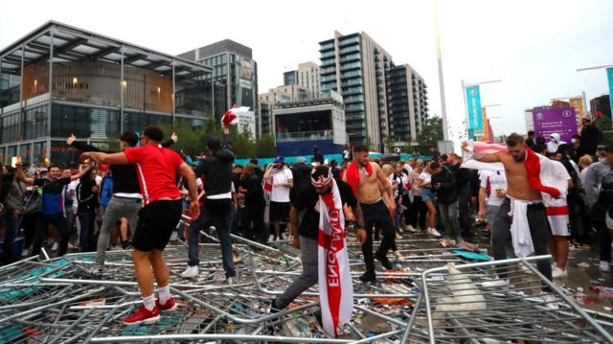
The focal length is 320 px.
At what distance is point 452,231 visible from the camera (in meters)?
7.97

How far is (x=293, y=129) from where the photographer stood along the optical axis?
60.0 m

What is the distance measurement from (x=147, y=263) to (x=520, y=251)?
14.5 ft

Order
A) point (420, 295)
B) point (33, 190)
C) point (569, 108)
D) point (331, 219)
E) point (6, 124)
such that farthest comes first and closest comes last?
point (6, 124)
point (569, 108)
point (33, 190)
point (331, 219)
point (420, 295)

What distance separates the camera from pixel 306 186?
12.0ft

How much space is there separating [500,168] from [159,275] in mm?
4644

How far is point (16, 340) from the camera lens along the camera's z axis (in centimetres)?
329

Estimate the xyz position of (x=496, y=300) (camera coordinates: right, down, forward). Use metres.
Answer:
(1.70, 1.14, 2.83)

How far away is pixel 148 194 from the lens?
3.38 m

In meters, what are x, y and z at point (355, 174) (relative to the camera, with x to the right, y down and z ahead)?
(0.80, 0.05, 5.12)

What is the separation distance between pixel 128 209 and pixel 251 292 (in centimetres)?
226

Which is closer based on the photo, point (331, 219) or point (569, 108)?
point (331, 219)

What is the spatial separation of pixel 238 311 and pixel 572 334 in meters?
2.95

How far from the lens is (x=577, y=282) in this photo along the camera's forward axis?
179 inches

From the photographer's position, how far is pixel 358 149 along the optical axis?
523 cm

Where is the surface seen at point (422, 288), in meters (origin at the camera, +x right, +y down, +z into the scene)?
(0.97, 0.97, 2.63)

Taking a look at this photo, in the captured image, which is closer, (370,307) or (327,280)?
(327,280)

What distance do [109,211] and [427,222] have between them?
8046 millimetres

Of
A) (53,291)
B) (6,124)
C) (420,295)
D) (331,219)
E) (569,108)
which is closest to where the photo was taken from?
(420,295)

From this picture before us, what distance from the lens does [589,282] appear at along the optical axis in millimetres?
4531

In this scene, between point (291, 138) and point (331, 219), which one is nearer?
point (331, 219)

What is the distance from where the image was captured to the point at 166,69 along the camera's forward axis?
53.9m

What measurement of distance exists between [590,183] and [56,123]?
50.6 m
